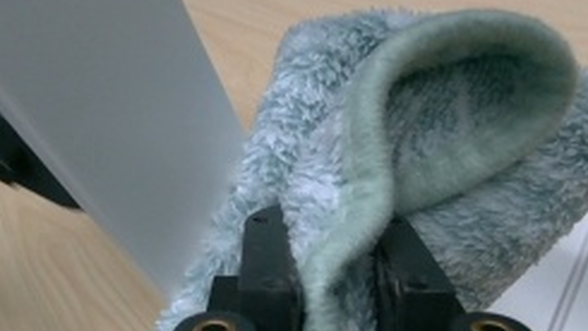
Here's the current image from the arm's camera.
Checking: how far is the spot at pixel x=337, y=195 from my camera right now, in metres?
About 0.089 m.
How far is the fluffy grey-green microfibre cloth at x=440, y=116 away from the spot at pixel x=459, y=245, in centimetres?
About 2.5 cm.
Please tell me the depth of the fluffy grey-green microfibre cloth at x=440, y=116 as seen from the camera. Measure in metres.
About 0.100 m.
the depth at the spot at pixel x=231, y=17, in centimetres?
About 44.1 cm.
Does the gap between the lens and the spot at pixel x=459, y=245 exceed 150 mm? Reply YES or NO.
NO.
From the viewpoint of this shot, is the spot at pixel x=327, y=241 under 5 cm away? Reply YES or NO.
NO.
